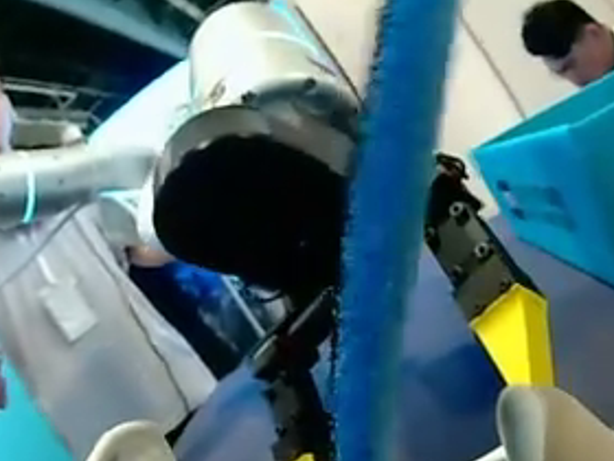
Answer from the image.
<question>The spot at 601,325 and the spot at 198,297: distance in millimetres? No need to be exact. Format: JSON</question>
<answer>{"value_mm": 2075}</answer>
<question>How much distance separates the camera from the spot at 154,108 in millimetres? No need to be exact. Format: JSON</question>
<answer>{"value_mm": 1864}</answer>
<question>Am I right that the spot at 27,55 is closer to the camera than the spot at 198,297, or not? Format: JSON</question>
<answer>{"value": false}</answer>
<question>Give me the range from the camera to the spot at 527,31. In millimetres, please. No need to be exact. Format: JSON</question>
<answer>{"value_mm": 1025}</answer>
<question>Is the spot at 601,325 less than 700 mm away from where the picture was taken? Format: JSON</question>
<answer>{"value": true}</answer>
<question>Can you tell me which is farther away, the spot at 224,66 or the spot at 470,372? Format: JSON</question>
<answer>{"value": "spot at 470,372"}</answer>
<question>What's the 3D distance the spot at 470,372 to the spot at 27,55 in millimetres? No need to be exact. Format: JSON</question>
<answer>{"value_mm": 6325}</answer>
